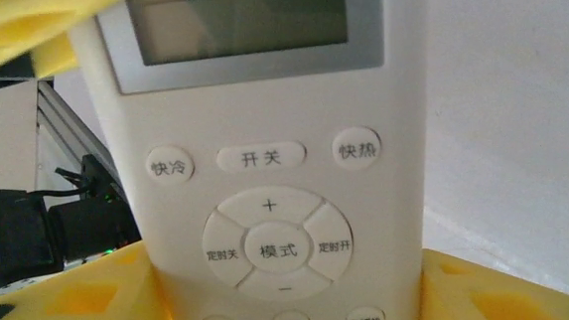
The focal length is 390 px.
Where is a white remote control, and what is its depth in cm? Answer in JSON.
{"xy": [256, 82], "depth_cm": 5.8}
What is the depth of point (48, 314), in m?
0.061
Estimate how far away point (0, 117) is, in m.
0.591
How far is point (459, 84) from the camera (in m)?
0.170
